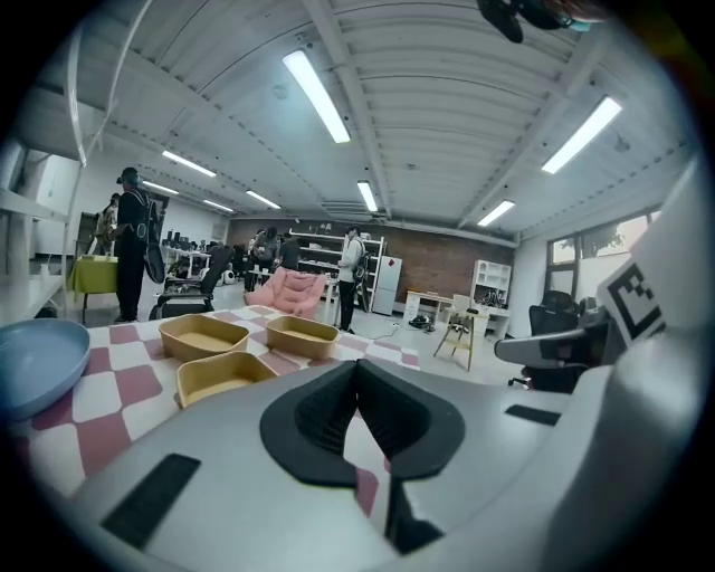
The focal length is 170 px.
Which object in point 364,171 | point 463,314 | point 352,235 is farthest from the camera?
point 364,171

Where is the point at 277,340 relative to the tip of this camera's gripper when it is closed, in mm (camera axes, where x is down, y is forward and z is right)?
(80, 227, -175)

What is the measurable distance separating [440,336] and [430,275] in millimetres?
1889

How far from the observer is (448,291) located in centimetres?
434.6

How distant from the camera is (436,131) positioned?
1.610 metres

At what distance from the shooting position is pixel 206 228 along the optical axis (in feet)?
14.210

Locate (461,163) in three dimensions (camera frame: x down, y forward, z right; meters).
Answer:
(-1.809, 2.058, 1.678)

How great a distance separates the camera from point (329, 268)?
15.758ft

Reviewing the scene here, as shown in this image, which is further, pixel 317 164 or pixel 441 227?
pixel 441 227

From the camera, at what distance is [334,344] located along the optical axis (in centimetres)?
36.7

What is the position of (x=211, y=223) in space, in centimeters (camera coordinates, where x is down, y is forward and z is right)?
(-186.7, 452.3, -480.7)

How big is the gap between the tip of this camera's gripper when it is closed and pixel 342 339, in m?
0.386

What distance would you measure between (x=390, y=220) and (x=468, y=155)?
296.2 centimetres

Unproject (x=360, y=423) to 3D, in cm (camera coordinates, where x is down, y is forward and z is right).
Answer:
(19.4, 18.4, 0.8)

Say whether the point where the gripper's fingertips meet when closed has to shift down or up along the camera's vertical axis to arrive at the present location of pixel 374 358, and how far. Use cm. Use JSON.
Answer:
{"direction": "down", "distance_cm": 14.0}

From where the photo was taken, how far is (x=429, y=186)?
2.934 metres

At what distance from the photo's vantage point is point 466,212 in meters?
3.443

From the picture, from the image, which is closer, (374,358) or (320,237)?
(374,358)

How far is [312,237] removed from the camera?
4.926m

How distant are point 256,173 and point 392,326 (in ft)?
15.449

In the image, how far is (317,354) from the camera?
336 millimetres

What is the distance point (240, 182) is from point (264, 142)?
2.166m

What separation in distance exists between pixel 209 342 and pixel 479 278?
5.393 meters

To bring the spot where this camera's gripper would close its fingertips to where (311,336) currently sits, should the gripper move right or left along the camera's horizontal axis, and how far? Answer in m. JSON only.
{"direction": "left", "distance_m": 0.125}

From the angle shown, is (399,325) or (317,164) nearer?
(317,164)

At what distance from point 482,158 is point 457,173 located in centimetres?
56.0

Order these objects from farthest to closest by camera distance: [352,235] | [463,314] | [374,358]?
[352,235] → [463,314] → [374,358]
